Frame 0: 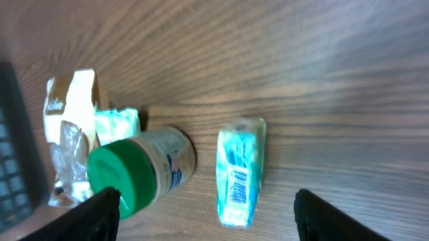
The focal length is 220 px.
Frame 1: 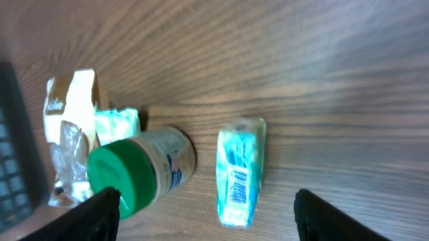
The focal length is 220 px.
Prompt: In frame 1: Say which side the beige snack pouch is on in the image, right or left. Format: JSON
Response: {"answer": "left"}

